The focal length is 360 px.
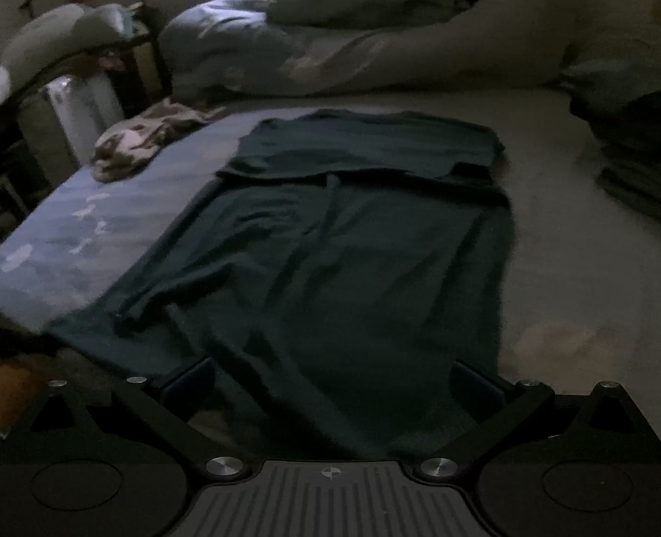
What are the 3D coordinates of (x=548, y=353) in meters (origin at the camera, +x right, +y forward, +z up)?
(0.199, 0.289, -0.077)

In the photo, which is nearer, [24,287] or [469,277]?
[469,277]

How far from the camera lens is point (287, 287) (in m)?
0.39

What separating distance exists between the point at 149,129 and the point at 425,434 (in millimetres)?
893

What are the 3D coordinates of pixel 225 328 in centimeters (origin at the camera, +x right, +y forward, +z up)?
(-10.6, 36.2, -6.0)

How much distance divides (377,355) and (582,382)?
0.629 ft

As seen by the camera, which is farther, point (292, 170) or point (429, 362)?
point (292, 170)

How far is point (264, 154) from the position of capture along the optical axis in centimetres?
62.8

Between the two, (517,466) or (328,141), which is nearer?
(517,466)

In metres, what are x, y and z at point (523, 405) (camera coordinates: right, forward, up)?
(0.046, 0.076, -0.033)

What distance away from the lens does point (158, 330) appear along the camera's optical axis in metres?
0.37

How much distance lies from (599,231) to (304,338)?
39.3cm

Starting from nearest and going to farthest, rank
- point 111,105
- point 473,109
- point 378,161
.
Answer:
1. point 378,161
2. point 473,109
3. point 111,105

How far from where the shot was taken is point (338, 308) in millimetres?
362

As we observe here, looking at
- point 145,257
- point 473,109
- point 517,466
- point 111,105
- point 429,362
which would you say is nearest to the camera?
point 517,466

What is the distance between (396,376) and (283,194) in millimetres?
318

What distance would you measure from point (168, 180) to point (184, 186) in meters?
0.07

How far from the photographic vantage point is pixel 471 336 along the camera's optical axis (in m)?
0.32

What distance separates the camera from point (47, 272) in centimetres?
50.3

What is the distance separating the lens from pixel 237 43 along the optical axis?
857 mm

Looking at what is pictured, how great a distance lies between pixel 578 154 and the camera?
0.52m

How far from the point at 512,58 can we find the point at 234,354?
88.8 cm

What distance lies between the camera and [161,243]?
1.545 ft
